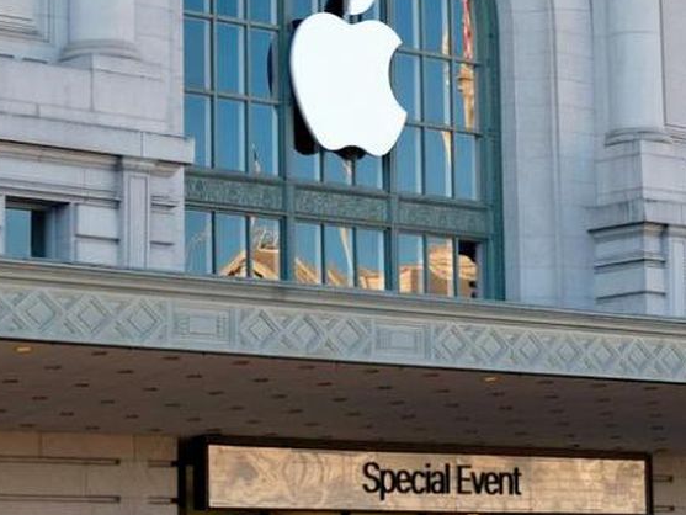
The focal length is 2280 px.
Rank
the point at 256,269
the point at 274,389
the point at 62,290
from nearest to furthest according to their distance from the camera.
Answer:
1. the point at 62,290
2. the point at 274,389
3. the point at 256,269

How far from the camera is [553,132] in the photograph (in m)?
39.6

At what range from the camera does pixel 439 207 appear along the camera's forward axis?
38.5 metres

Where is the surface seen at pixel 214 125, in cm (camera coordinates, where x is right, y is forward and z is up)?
(-201, 3577, 208)

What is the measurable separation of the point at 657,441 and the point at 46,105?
487 inches

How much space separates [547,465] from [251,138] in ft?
24.8

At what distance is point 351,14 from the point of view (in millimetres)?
37479

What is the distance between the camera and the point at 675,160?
39891 mm

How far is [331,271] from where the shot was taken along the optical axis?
36.9 metres

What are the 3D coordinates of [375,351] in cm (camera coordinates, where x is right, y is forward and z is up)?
(40, 2852, -118)

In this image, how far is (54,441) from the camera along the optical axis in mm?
32840

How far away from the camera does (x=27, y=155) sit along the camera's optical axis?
32.1 m

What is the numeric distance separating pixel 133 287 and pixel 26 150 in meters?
6.39

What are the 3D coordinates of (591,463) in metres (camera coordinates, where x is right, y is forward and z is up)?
(4.23, 38.87, -3.51)

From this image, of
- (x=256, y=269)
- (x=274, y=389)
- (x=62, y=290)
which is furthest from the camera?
(x=256, y=269)

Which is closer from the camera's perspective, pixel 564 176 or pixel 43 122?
pixel 43 122

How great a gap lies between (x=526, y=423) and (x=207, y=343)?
9.72 metres

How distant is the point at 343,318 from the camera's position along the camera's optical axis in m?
28.3

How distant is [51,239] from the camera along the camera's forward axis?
32846 millimetres

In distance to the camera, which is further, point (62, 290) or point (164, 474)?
point (164, 474)

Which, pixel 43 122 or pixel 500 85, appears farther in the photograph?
pixel 500 85

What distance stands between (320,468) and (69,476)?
4.44 metres

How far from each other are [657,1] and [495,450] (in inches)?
346
